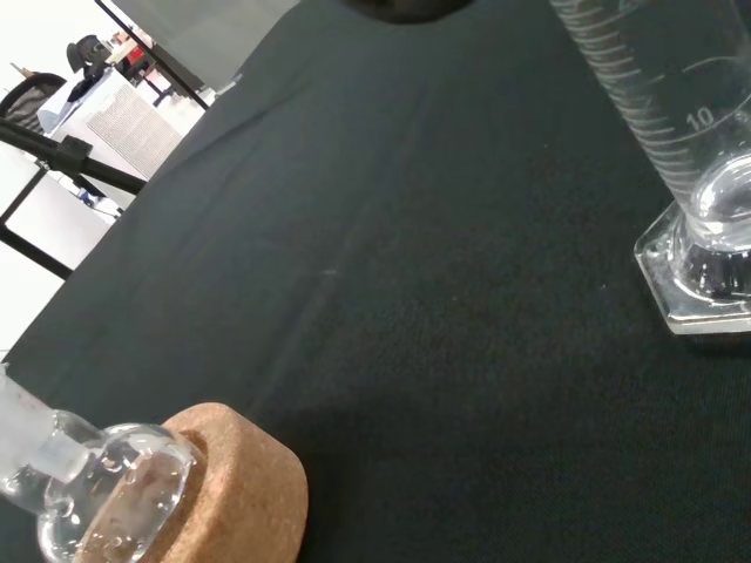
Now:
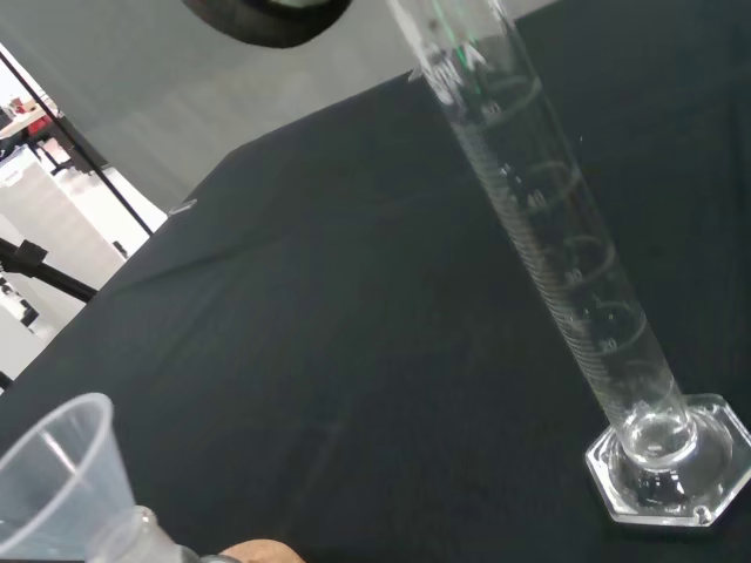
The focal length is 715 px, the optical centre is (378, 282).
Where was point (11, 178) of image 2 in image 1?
[104, 103]
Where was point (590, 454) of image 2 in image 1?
[642, 247]
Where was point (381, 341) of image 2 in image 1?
[395, 168]
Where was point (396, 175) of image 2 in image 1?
out of view
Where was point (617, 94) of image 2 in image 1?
out of view
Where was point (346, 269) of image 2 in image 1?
[369, 100]
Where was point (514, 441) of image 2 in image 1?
[539, 251]
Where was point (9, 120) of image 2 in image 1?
[109, 52]
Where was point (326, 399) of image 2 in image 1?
[328, 242]
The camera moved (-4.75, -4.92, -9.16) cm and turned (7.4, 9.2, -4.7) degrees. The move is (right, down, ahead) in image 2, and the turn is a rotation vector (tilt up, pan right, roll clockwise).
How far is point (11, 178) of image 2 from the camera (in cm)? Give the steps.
In image 1: (104, 103)
Lens distortion: small
Corrected for the turn = (104, 103) rotated by (-7.4, -9.2, 4.7) degrees = (-15, 161)
Parallax in x = -15 - 11 = -26 px
Pixels from centre = -15 - 378 = -393 px
Depth = (focal length * move right - pixels from centre * move ahead) / parallax = (715 * (-4.75) - (-393) * (-9.16)) / (-26) = (-3396.25 - 3599.88) / (-26) = -6996.13 / (-26) = 269.1 cm
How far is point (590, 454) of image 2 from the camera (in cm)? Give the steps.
In image 1: (642, 247)
Lens distortion: small
Corrected for the turn = (642, 247) rotated by (-7.4, -9.2, 4.7) degrees = (517, 355)
Parallax in y = 355 - 454 = -99 px
Pixels from centre = 355 - 282 = 73 px
Depth = (focal length * move down - pixels from centre * move ahead) / parallax = (715 * (-4.92) - 73 * (-9.16)) / (-99) = (-3517.8 - (-668.68)) / (-99) = -2849.12 / (-99) = 28.8 cm
